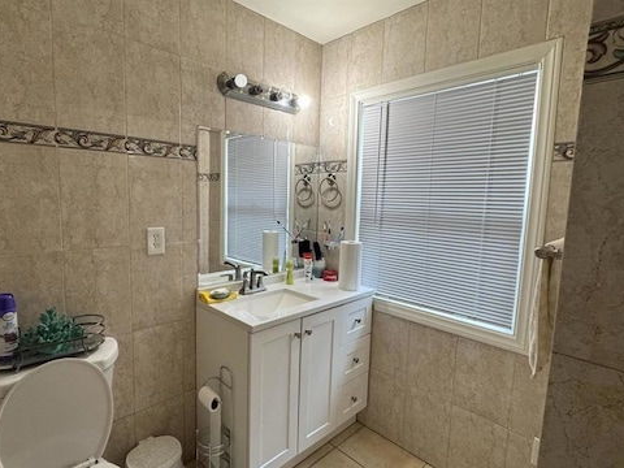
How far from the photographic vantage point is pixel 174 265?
168cm

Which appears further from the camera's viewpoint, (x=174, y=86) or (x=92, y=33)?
(x=174, y=86)

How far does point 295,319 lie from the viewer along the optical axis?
1.66m

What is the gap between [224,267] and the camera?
194cm

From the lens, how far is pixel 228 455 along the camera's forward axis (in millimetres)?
1617

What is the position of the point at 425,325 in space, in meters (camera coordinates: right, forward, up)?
(0.65, 1.97, -0.53)

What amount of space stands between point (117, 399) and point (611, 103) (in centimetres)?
195

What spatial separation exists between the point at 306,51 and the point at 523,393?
2.35m

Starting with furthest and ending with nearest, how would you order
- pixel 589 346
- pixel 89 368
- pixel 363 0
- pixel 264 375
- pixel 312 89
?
pixel 312 89
pixel 363 0
pixel 264 375
pixel 89 368
pixel 589 346

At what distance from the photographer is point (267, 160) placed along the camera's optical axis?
2.15 meters

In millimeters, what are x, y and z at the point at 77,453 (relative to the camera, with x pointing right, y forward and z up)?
(-879, 1145, -817)

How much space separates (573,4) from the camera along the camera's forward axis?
146 cm

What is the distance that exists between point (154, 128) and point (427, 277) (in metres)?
1.70

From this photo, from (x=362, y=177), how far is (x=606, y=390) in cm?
186

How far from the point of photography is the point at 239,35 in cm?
185

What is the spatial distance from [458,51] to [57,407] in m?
2.39

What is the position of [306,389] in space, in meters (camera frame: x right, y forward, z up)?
(-0.04, 1.76, -0.83)

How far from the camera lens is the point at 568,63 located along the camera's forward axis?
1.49m

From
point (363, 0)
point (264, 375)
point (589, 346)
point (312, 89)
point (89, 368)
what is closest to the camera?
point (589, 346)

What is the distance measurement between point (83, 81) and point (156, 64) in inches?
13.6

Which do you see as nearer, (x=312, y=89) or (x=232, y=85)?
(x=232, y=85)

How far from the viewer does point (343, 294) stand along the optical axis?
2.01 metres

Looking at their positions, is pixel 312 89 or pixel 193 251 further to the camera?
pixel 312 89
